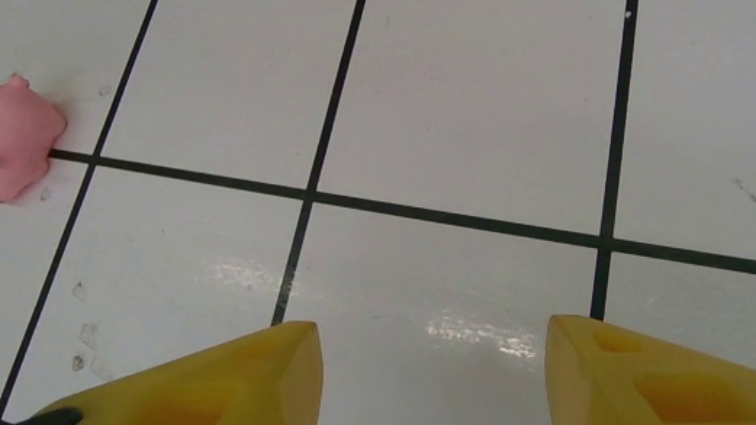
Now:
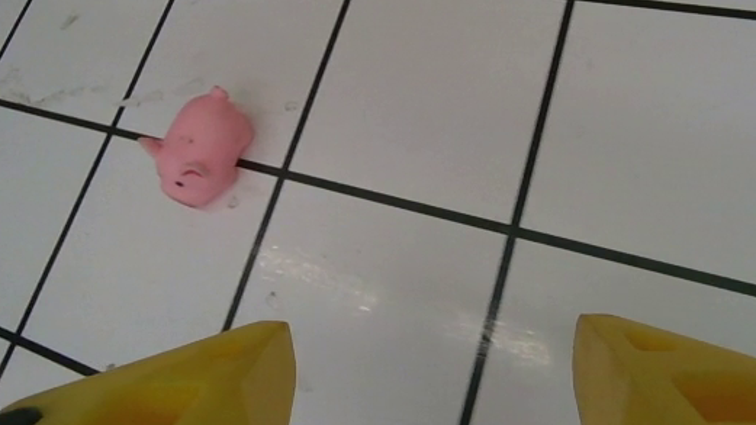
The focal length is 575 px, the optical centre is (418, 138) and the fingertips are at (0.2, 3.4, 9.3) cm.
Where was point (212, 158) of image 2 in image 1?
[7, 148]
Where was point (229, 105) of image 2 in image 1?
[31, 93]
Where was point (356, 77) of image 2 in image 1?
[167, 56]
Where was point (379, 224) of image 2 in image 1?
[183, 201]
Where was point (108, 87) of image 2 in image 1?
out of view
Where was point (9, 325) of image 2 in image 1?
out of view
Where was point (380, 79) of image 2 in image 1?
[191, 55]
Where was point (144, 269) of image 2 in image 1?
out of view
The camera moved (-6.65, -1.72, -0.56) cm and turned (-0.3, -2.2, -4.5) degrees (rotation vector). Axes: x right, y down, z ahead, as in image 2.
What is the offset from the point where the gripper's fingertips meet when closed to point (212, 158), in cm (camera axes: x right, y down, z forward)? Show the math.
Match in image 1: (7, 148)
Lens distortion: small
With the camera's turn undone = (7, 148) rotated by (0.3, 2.2, 4.5) degrees = (40, 114)
Disparity in x = 40 - 212 = -172 px
Pixels from centre = 40 - 418 = -378 px
Depth = (focal length · move right - pixels from centre · move ahead) / disparity = (575 · (-6.65) - (-378) · (-0.56)) / (-172) = (-3823.75 - 211.68) / (-172) = -4035.43 / (-172) = 23.5 cm
Right of the camera = (x - centre x) · depth / focal length = (212 - 418) · 23.5 / 575 = -8.4 cm
Down from the camera = (y - centre y) · depth / focal length = (158 - 138) · 23.5 / 575 = 0.8 cm
Offset = (right, down, depth) - fingertips = (-8.4, 0.8, 23.5) - (0.2, 3.4, 9.3) = (-8.6, -2.6, 14.2) cm
If I closed now, would that point be between the fingertips? no
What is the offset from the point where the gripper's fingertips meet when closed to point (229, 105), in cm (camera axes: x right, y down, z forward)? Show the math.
Match in image 1: (31, 93)
Lens distortion: small
With the camera's turn undone = (31, 93) rotated by (0.3, 2.2, 4.5) degrees = (67, 62)
Disparity in x = 67 - 229 = -162 px
Pixels from centre = 67 - 418 = -351 px
Depth = (focal length · move right - pixels from centre · move ahead) / disparity = (575 · (-6.65) - (-351) · (-0.56)) / (-162) = (-3823.75 - 196.56) / (-162) = -4020.31 / (-162) = 24.8 cm
Right of the camera = (x - centre x) · depth / focal length = (229 - 418) · 24.8 / 575 = -8.2 cm
Down from the camera = (y - centre y) · depth / focal length = (105 - 138) · 24.8 / 575 = -1.4 cm
Offset = (right, down, depth) - fingertips = (-8.2, -1.4, 24.8) - (0.2, 3.4, 9.3) = (-8.4, -4.8, 15.5) cm
If I closed now, would that point be between the fingertips? no
